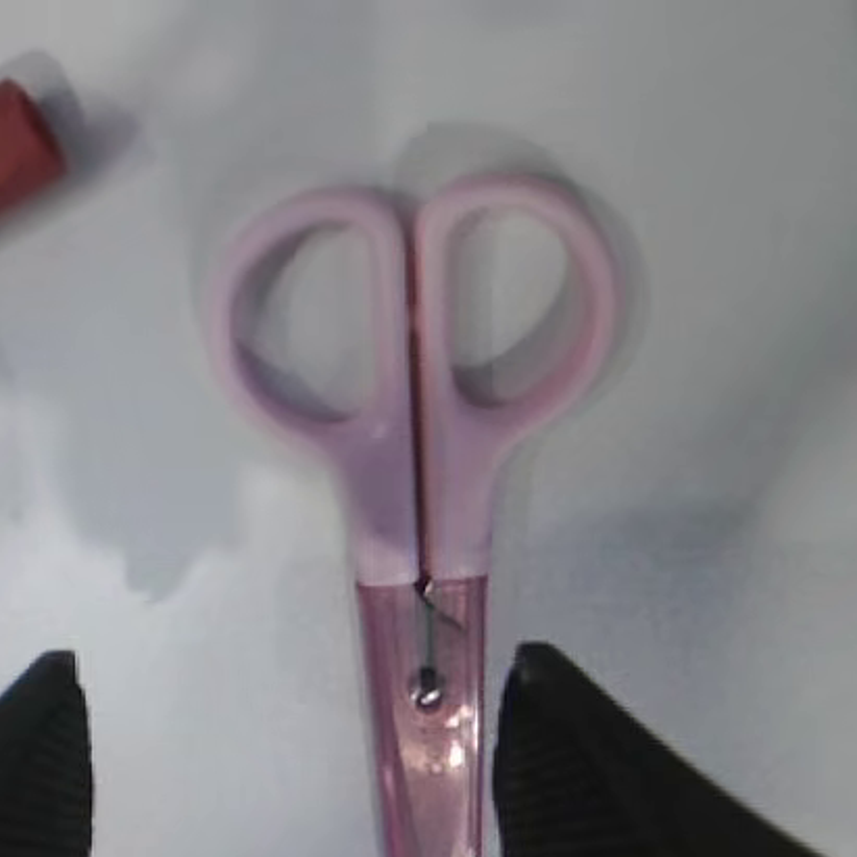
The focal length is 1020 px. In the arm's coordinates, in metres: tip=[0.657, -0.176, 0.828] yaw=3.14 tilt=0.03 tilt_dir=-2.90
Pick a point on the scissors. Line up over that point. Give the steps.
Scissors: pixel (418, 457)
Where the gripper would land: (281, 553)
Gap right in the image ~ 0.019 m
Gap up in the image ~ 0.015 m
Image right, in the arm's axes = (cos(yaw), sin(yaw)) = (cos(3.14), sin(3.14)) = (-1.000, 0.002)
Image up, in the arm's axes = (-sin(yaw), cos(yaw)) = (-0.002, -1.000)
Move = gap right * image right + gap up * image up = 0.019 * (-1.000, 0.002) + 0.015 * (-0.002, -1.000) = (-0.019, -0.015) m
Goal = tip + move = (0.657, -0.176) + (-0.019, -0.015) = (0.638, -0.191) m
Length of the move = sqrt((-0.019)**2 + (-0.015)**2) = 0.024 m
Lined up to begin with (within 0.02 m)? 0.024 >= 0.02, so no
